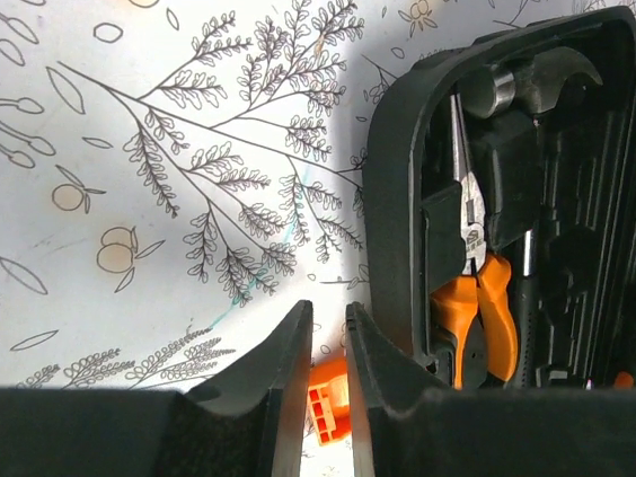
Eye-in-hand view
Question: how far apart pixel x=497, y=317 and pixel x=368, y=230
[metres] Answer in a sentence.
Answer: It's about 0.082m.

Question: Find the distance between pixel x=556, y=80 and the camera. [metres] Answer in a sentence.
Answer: That's 0.162m.

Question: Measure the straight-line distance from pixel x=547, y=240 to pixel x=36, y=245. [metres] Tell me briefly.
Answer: Approximately 0.203m.

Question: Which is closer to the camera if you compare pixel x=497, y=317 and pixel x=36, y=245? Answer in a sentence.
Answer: Pixel x=36, y=245 is closer to the camera.

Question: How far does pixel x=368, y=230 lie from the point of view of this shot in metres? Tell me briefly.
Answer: About 0.158m from the camera.

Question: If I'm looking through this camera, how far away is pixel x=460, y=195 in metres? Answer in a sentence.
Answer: The camera is 0.152m from pixel x=460, y=195.

